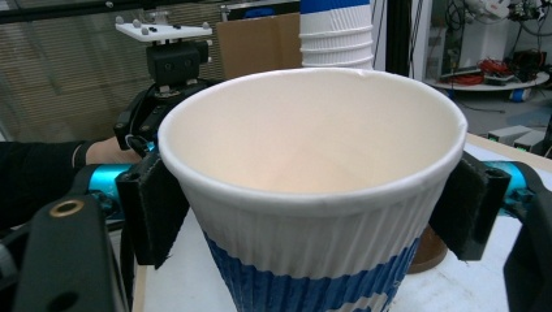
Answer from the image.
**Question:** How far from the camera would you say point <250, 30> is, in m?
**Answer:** 1.766 m.

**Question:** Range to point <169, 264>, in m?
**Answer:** 0.306 m.

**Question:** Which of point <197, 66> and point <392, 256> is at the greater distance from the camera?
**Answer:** Point <197, 66>.

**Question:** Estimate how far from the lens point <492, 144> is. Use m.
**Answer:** 0.453 m.

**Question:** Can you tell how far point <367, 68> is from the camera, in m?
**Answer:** 0.298 m.

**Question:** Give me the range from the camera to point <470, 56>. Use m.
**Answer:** 2.543 m.

